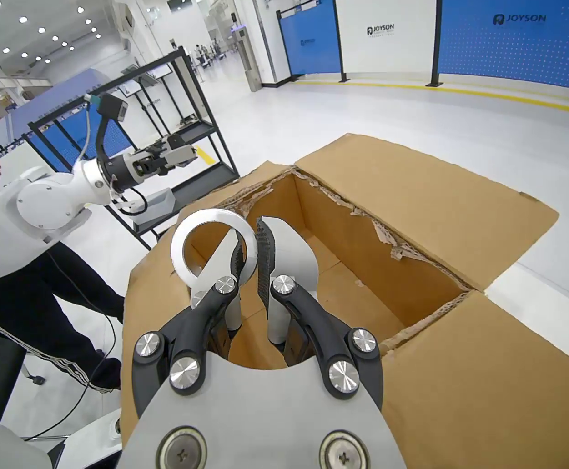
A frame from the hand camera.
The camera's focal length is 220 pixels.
camera-to-open cardboard box at (x=425, y=206) distance:
0.24 m
the surface at (x=328, y=30) vs the surface at (x=351, y=294) nearer camera:
the surface at (x=351, y=294)
dist the surface at (x=336, y=294) to the open cardboard box at (x=425, y=206):
0.21 m
the surface at (x=256, y=6) z distance from camera:
3.06 m
sensor-to-surface at (x=489, y=68) distance:
1.87 m
